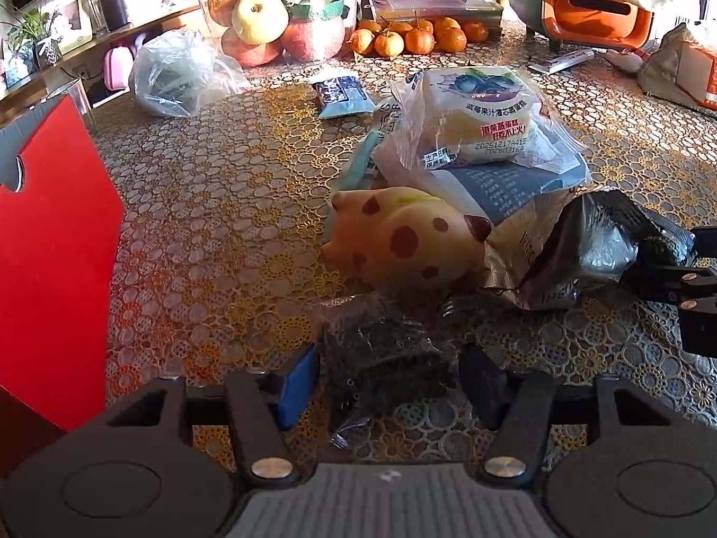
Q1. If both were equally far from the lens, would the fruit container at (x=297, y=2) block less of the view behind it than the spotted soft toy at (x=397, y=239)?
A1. No

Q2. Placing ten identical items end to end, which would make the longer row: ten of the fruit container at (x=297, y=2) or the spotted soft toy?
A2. The fruit container

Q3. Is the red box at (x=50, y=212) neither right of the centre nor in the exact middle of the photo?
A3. Yes

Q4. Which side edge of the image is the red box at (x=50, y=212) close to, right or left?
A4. Left

